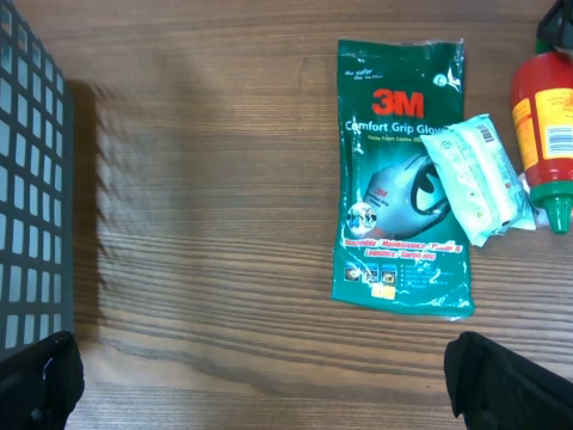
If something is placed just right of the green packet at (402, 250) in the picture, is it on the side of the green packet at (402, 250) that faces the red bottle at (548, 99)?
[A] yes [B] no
A

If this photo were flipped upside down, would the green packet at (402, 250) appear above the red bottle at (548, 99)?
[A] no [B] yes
B

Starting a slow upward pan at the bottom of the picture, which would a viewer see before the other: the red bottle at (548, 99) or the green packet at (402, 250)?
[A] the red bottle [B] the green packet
B

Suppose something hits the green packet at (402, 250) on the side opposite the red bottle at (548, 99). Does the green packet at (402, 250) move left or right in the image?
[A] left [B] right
B

